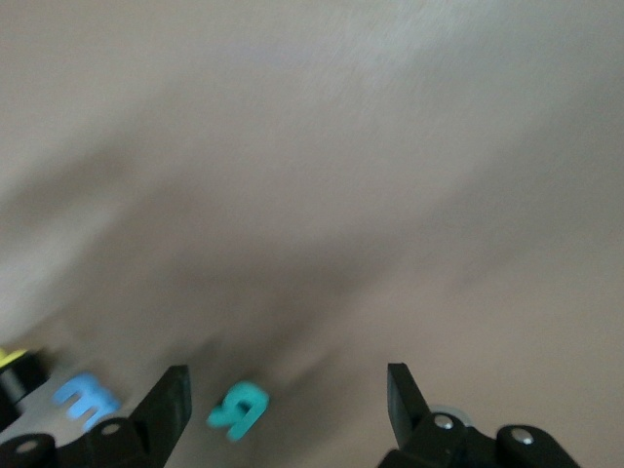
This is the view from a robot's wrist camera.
Question: Please determine how far apart the blue letter seen at (87, 400) and the spot at pixel (264, 86) are. Use a full sentence.
Answer: The blue letter seen at (87, 400) and the spot at pixel (264, 86) sit about 224 millimetres from each other.

Question: What's the range from the camera to the blue letter seen at (87, 400)? Use a full sentence.
Answer: Looking through the camera, the blue letter seen at (87, 400) is about 238 millimetres away.

Question: What depth would a depth sensor at the camera report for the spot at pixel (355, 266)? Use a full sentence.
Answer: The distance between the camera and the spot at pixel (355, 266) comes out to 231 millimetres.

Question: What's the camera's distance to the spot at pixel (264, 86)? Use a full sentence.
Answer: The camera sees the spot at pixel (264, 86) at a depth of 214 millimetres.

